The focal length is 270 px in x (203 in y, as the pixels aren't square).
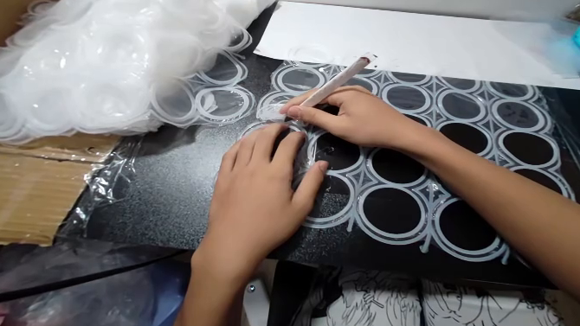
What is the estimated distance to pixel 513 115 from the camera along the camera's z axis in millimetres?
316

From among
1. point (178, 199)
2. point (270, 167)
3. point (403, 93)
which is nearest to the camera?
point (270, 167)

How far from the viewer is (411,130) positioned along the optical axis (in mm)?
242

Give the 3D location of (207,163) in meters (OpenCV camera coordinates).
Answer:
(-0.088, -0.002, 0.308)

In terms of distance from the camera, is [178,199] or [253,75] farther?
[253,75]

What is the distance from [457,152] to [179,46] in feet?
1.052

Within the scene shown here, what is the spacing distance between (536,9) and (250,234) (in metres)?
0.611

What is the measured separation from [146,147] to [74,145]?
0.069 meters

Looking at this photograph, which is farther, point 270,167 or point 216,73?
point 216,73

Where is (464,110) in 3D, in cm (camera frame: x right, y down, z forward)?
(22.4, -8.7, 32.0)

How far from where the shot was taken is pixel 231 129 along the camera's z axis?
12.62 inches

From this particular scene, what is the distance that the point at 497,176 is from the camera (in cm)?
22.2

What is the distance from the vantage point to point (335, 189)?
294mm

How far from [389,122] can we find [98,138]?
31.0cm

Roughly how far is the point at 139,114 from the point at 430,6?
49.8 cm

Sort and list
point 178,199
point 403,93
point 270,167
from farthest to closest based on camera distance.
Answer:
point 403,93
point 178,199
point 270,167

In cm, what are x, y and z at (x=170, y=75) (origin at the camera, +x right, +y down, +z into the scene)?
(-13.0, -12.6, 28.2)

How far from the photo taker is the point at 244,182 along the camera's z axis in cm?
25.7

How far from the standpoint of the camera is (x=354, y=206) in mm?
285

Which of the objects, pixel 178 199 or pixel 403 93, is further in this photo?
pixel 403 93

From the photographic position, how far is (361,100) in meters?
0.250

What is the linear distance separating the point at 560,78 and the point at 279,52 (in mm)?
414

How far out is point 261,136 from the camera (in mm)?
278
